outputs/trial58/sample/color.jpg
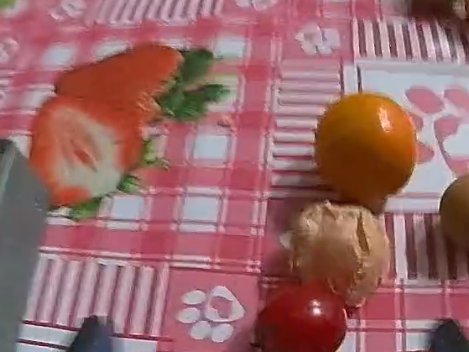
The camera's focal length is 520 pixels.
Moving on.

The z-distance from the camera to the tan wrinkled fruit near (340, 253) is 14.1 cm.
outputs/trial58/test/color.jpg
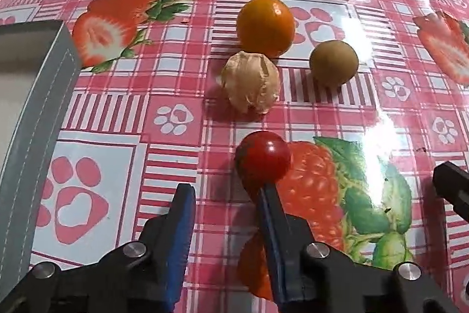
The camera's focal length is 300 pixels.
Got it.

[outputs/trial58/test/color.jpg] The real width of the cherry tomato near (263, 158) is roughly 2.4 cm.
